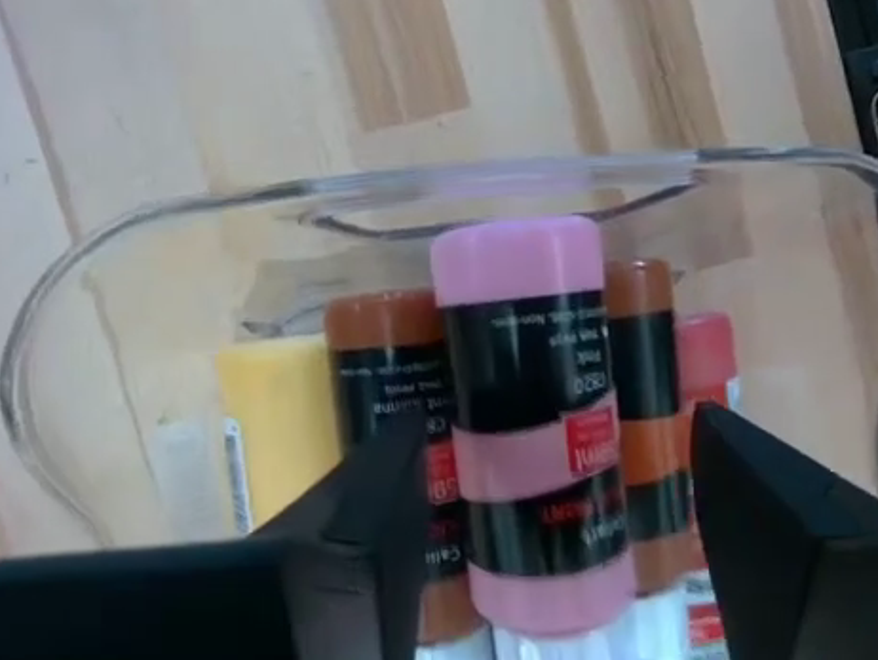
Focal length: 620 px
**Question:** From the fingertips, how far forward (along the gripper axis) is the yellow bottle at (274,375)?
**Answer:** I'd say 4.3 centimetres.

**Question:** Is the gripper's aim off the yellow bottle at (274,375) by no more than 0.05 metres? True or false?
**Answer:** False

